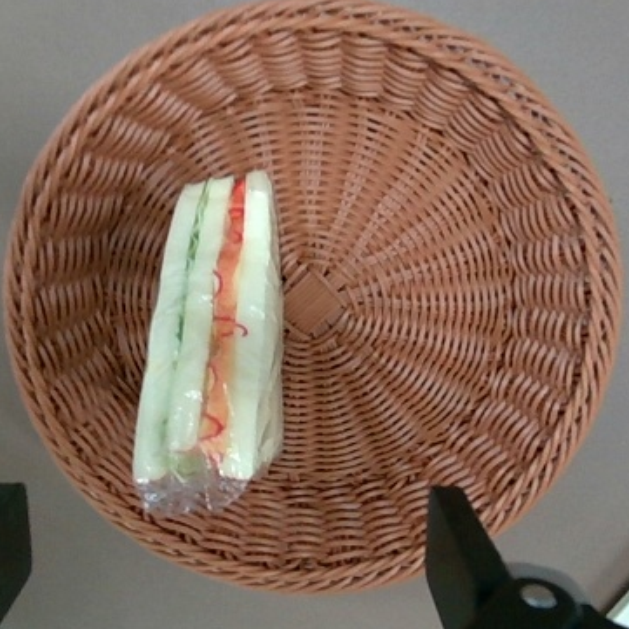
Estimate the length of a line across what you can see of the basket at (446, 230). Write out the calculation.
True size: about 29.0 cm
Edge pixels: (38, 430), (585, 156)
Size in pixels = sqrt((585 - 38)^2 + (430 - 156)^2) = 612 px
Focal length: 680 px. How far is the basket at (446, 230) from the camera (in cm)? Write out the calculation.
Depth = focal length * true size / size in pixels = 680 * 29.0 / 612 = 32.2 cm
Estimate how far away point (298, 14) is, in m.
0.293
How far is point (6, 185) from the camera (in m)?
0.363
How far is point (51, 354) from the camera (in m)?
0.334
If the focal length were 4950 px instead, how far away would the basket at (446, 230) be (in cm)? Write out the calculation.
Depth = focal length * true size / size in pixels = 4950 * 29.0 / 612 = 234.6 cm
